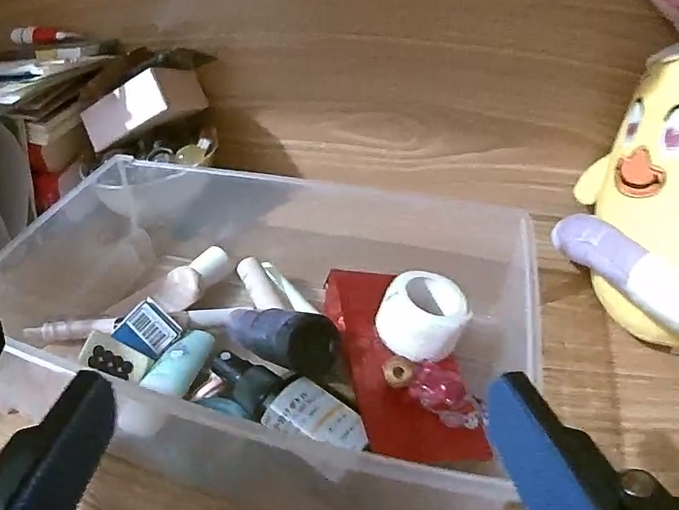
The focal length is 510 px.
Q: Looking at the picture, what's the actual width of the white tape roll located at (x=422, y=315)?
[A] 38 mm
[B] 58 mm
[C] 25 mm
[D] 89 mm
A: A
Q: the depth at the black-capped bottle located at (x=295, y=404)?
[A] 516 mm
[B] 196 mm
[C] 837 mm
[D] 318 mm
A: B
Q: For this image, determine the depth of the red packet located at (x=404, y=430).
[A] 186 mm
[B] 105 mm
A: A
